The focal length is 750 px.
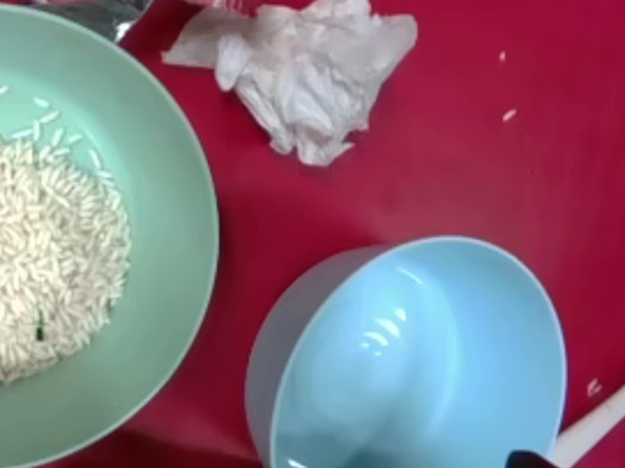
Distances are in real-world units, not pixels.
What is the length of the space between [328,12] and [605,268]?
18.7cm

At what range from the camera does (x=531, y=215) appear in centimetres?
32.6

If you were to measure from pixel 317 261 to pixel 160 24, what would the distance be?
0.332 ft

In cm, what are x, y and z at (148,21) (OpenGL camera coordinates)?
(-5.3, 6.8, -23.4)

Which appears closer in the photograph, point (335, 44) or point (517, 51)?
point (335, 44)

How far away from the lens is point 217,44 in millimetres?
236

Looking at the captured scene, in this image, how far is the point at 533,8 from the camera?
311mm

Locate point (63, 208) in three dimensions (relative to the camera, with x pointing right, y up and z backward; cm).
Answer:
(-7.6, 0.8, -22.0)

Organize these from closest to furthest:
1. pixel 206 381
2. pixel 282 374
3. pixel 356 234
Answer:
pixel 282 374
pixel 206 381
pixel 356 234

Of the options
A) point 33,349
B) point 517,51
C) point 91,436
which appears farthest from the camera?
point 517,51

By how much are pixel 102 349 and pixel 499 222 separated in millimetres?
174

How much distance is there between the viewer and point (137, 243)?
0.761ft

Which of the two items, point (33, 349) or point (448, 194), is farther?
point (448, 194)

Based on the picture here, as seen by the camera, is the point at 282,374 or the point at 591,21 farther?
the point at 591,21

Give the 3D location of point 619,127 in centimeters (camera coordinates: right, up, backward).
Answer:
(13.2, 4.7, -34.3)

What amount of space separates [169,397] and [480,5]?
0.622ft

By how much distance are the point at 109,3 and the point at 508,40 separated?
0.565ft

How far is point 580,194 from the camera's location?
0.337 metres

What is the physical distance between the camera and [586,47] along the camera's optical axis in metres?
0.327

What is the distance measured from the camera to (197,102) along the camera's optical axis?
0.246 m

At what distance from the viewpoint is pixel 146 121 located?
0.668 ft

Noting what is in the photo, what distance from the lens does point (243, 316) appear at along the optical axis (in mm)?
266

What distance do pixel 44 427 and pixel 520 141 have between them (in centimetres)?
21.7
